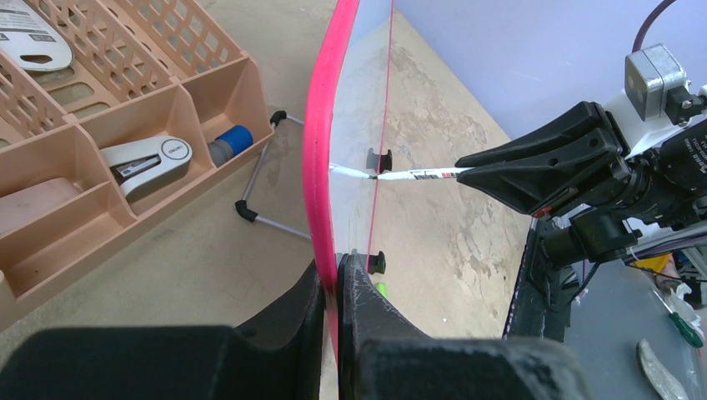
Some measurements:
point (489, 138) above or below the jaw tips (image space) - Above.
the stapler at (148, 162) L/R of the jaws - Left.
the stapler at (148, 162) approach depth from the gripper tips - 12.9 cm.
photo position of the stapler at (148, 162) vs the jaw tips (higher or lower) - Higher.
